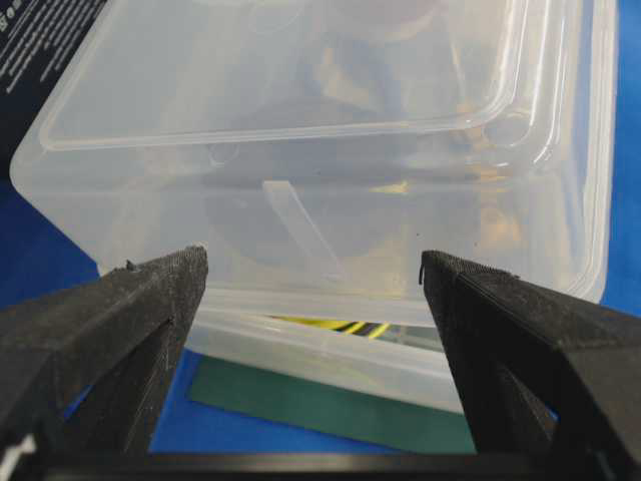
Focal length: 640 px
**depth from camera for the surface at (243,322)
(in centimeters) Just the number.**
25.8

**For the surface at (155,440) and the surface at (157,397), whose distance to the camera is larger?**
surface at (155,440)

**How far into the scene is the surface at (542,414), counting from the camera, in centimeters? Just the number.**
12.5

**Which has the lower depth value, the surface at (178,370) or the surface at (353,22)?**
surface at (178,370)

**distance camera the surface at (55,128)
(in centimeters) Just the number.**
35.6

